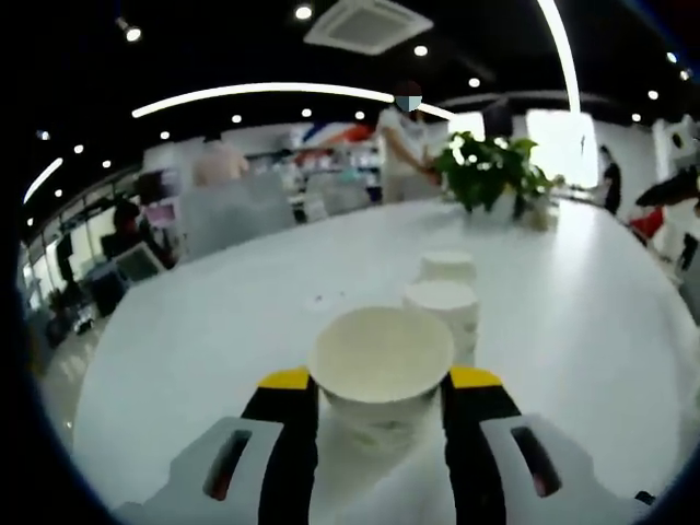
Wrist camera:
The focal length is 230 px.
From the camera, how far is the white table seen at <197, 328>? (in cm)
I'd say 27.4 centimeters.
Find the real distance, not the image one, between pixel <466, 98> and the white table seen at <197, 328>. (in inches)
It's about 218.9 inches.
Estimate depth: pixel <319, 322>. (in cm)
Somewhere near 28.3 centimeters.
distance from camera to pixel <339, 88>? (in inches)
115.1 inches from the camera.
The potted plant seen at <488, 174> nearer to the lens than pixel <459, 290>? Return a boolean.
false
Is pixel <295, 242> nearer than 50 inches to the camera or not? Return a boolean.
true
